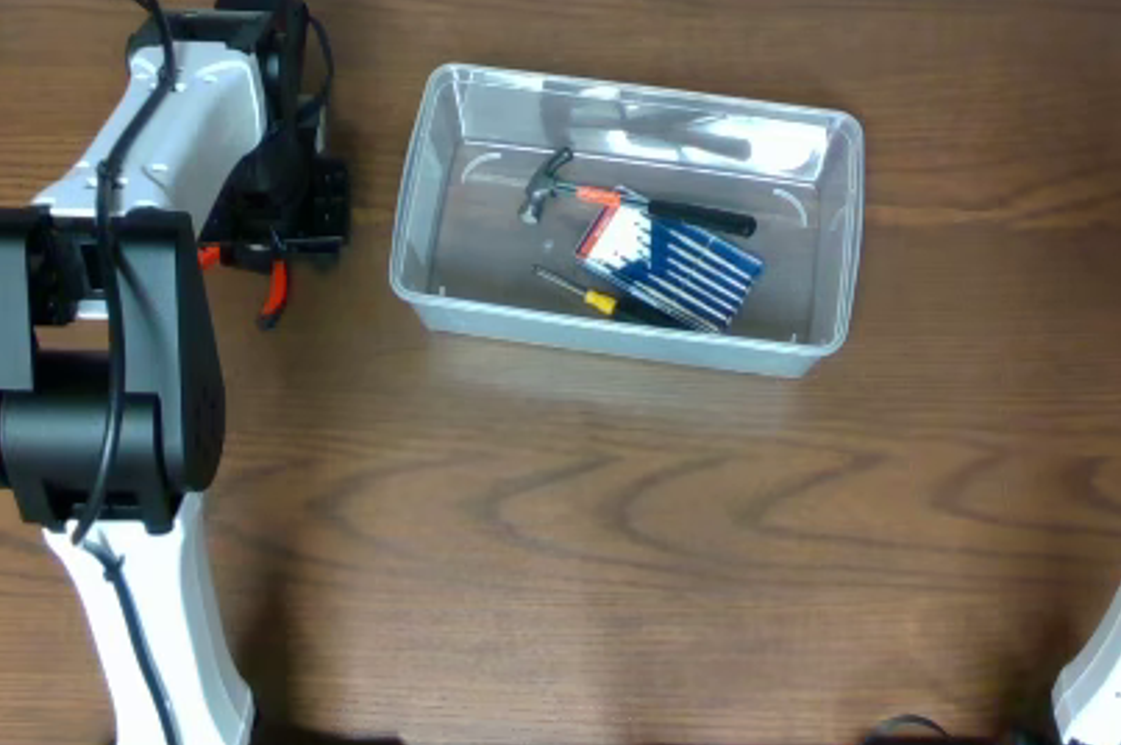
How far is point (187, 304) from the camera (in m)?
0.539
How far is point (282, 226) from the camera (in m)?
0.848
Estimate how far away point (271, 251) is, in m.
0.865
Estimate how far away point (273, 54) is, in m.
0.713
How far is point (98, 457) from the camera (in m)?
0.537
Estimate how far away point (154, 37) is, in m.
0.691
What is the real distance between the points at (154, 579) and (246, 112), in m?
0.249
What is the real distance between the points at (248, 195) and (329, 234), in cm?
6.4
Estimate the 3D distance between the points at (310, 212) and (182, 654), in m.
0.336
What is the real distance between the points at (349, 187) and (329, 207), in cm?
2.0
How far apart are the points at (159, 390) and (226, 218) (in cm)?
35.4
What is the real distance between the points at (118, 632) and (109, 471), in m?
0.108
